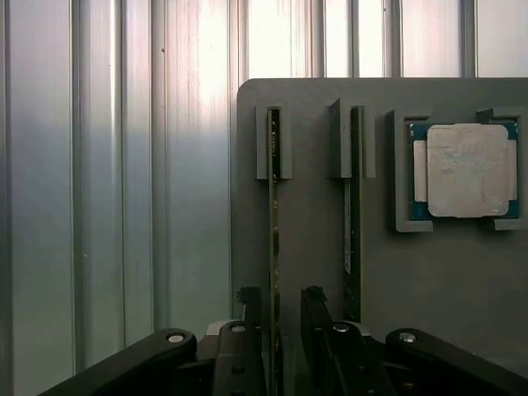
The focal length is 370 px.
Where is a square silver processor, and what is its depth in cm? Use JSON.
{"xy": [470, 175], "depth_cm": 17.0}
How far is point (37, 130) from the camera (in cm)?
18.7
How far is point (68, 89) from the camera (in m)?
0.187
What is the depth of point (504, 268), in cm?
18.4
